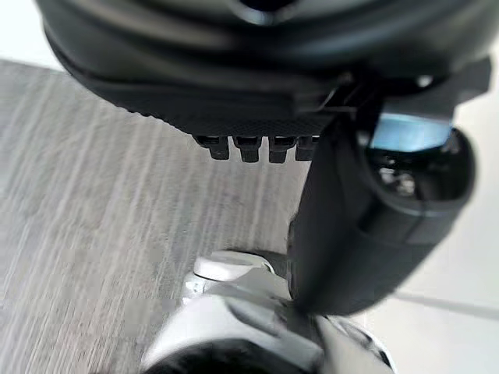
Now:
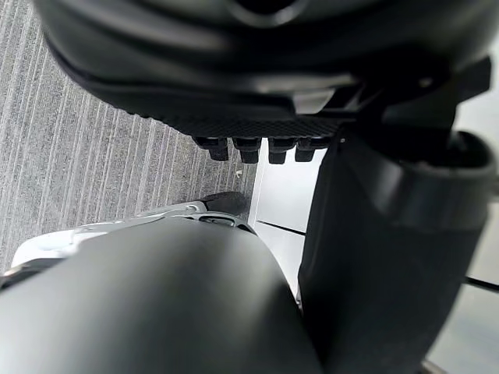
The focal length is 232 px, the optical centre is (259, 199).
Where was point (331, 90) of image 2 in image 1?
on the gripper
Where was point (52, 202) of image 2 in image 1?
[172, 262]
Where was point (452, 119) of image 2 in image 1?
on the gripper
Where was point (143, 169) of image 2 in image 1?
[251, 233]
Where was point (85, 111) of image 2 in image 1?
[207, 182]
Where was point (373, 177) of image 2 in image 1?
on the gripper
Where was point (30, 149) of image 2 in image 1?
[158, 213]
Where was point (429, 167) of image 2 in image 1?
on the gripper
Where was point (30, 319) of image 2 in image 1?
out of view
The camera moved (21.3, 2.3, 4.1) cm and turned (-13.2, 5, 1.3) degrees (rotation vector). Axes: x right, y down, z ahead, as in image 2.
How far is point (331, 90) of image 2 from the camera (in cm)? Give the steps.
Same point in image 1: it moves with the camera, so can't triangulate
Depth by eye ~ 4.9 cm
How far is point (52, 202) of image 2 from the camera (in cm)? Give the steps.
Same point in image 1: (172, 262)
Lens distortion: small
With the camera's turn undone = (172, 262) rotated by (13.2, -5, -1.3) degrees = (153, 210)
Disparity in x = 153 - 52 = 101 px
Pixels from centre = 153 - 259 = -106 px
Depth = (focal length * move right - pixels from centre * move ahead) / disparity = (232 * 21.3 - (-106) * 4.1) / 101 = (4941.6 - (-434.6)) / 101 = 5376.2 / 101 = 53.2 cm
